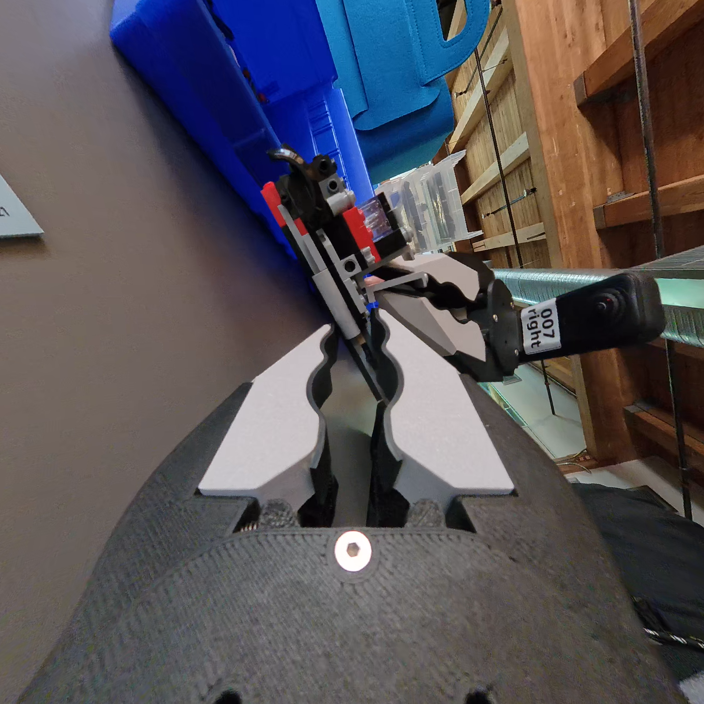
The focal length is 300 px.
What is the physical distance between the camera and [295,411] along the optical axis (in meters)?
0.083

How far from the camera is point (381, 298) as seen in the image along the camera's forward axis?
151mm

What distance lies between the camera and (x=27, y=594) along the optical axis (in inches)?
2.54

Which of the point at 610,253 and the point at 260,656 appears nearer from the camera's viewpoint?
the point at 260,656

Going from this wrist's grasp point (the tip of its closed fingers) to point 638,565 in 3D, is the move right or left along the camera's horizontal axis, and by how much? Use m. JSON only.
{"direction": "right", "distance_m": 0.288}

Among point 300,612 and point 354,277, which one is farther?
point 354,277

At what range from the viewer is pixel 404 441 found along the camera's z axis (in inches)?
2.91

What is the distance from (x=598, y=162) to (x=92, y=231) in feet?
14.665

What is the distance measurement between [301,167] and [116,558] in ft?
0.401

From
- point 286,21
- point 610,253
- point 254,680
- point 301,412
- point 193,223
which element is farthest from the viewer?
point 610,253

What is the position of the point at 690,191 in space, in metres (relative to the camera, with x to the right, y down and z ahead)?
(2.499, -1.187, 2.180)

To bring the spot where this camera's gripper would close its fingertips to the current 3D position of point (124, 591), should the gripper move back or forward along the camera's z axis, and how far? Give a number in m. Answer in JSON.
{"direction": "back", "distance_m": 0.103}

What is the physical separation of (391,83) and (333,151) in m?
0.209

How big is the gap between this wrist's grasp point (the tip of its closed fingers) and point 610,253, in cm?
442.4

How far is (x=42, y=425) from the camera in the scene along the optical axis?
0.075 metres

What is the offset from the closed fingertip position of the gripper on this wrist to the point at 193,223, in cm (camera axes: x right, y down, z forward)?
(-8.9, -5.6, 1.3)

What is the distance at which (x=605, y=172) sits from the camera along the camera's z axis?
10.229 ft

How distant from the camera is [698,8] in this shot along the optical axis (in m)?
1.890

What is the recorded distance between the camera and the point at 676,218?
2626mm

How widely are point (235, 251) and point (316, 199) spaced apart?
0.358ft

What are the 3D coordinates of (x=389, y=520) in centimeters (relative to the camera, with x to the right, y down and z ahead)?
(3.8, 17.2, 30.1)

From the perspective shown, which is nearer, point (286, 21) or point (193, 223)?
point (193, 223)

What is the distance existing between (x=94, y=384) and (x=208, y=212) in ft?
0.447

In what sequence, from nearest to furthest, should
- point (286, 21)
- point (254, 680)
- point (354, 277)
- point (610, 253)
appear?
point (254, 680) → point (354, 277) → point (286, 21) → point (610, 253)

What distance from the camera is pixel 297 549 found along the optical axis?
5.1cm

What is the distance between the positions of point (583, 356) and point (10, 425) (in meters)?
4.624

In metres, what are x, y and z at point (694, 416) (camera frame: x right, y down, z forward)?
(3.590, 0.675, 3.098)
